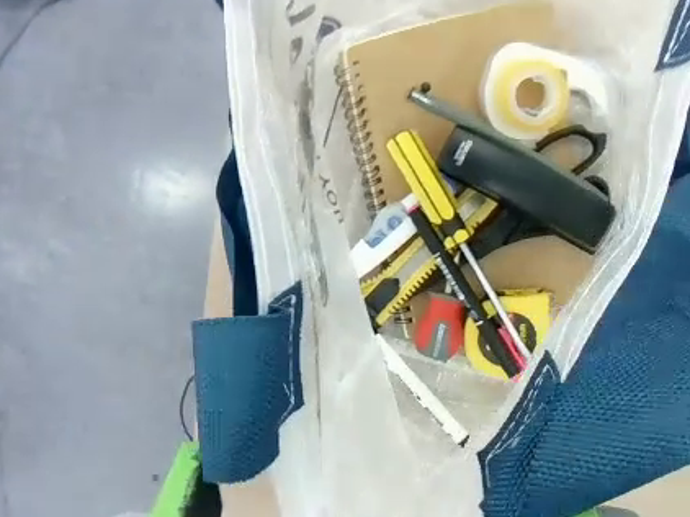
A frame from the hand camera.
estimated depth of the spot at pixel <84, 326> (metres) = 1.419
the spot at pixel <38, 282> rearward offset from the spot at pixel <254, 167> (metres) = 1.318
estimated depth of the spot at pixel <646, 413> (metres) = 0.090
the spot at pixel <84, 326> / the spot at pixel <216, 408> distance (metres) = 1.467
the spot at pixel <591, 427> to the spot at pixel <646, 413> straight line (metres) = 0.011
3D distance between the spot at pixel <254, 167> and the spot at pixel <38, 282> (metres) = 1.545
